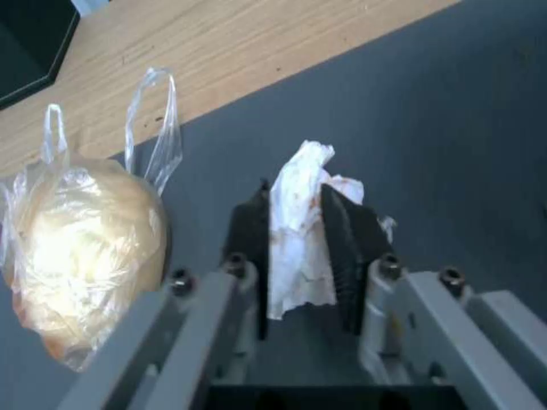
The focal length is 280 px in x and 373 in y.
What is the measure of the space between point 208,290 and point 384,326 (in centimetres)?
5.1

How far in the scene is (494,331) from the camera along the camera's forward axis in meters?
0.066

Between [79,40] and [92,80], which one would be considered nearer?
[92,80]

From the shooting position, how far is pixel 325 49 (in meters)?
0.205

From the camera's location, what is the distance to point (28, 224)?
12.5 centimetres

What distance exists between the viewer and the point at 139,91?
0.840 ft

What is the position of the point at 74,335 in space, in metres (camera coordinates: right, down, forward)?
(-0.088, 0.044, 0.119)

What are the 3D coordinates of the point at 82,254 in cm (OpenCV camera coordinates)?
(-8.6, 1.7, 12.2)

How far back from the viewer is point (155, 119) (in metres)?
0.232

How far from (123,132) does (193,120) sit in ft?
0.233

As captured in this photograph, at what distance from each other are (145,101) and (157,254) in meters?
0.147

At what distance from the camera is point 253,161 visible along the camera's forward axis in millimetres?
178

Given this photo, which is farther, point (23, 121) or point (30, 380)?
point (23, 121)

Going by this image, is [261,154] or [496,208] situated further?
[261,154]

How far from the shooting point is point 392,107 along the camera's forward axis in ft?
0.538

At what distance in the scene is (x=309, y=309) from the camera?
129mm

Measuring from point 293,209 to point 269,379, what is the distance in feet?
0.192

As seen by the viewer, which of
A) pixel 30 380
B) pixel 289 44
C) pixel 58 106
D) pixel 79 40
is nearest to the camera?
pixel 30 380

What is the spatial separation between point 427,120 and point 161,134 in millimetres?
170

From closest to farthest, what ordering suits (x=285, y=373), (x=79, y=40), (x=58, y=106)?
(x=285, y=373) < (x=58, y=106) < (x=79, y=40)

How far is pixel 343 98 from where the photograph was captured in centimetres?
17.8

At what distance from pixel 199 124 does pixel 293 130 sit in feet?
0.252

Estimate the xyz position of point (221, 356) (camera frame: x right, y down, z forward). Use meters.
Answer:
(-0.013, 0.027, 0.064)
